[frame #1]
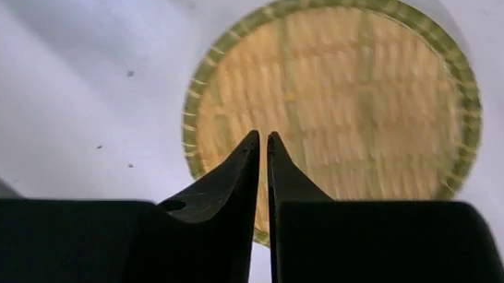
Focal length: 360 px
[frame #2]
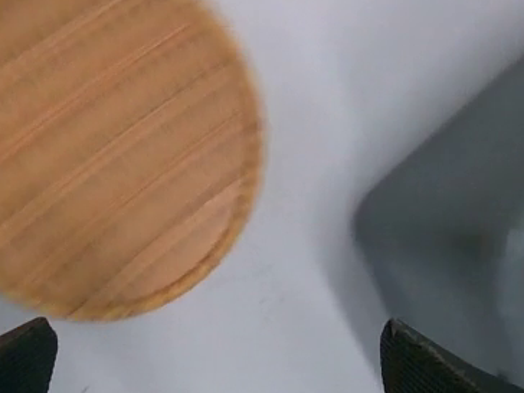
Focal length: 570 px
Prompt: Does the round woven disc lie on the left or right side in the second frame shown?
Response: Left

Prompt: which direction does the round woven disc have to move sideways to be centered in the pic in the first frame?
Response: Left

